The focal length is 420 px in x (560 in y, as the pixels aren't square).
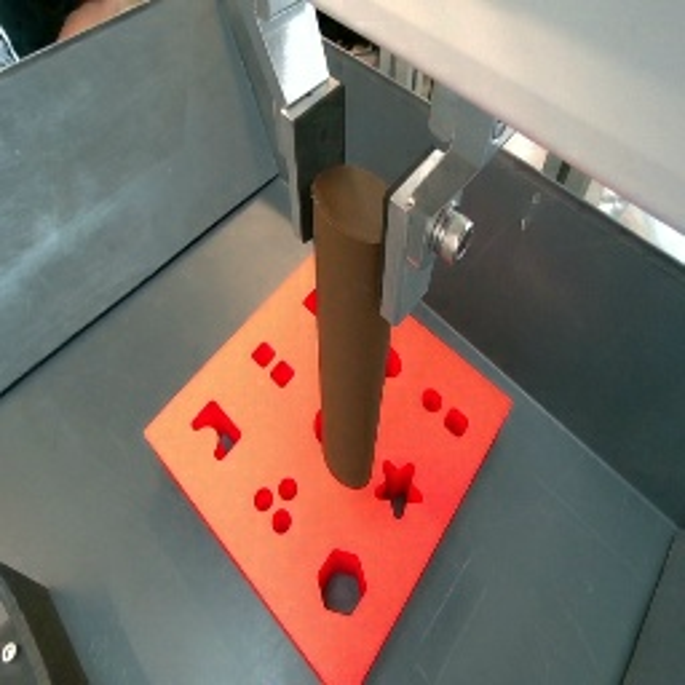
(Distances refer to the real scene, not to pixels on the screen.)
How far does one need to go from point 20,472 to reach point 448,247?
0.444 metres

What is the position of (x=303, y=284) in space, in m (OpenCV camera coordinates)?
(-0.032, -0.044, 0.430)

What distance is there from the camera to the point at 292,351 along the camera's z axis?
1.285 feet

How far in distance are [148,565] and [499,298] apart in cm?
37.5

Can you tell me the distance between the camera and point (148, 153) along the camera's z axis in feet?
1.644

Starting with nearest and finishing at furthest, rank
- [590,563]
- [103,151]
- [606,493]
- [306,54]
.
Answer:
[306,54] < [590,563] < [606,493] < [103,151]

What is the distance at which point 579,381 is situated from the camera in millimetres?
388

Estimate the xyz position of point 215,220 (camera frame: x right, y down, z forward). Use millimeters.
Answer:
(-154, -118, 538)

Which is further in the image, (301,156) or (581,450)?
(581,450)

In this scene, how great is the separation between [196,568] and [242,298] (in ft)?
0.744

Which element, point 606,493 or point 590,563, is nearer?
point 590,563

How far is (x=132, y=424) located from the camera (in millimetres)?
413

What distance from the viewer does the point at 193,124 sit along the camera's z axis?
0.529 m

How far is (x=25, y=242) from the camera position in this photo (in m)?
0.438

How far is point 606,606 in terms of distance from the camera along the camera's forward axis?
1.107 feet

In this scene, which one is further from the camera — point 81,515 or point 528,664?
point 81,515

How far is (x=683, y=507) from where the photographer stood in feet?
1.174

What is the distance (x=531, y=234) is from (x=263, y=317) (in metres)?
0.257

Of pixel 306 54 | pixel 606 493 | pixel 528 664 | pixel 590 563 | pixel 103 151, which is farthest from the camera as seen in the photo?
pixel 103 151

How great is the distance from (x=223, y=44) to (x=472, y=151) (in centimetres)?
54.8

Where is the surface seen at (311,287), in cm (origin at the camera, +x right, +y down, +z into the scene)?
(-2.4, -4.2, 42.8)

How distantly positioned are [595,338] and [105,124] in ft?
1.781

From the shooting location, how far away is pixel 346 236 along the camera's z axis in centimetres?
13.2
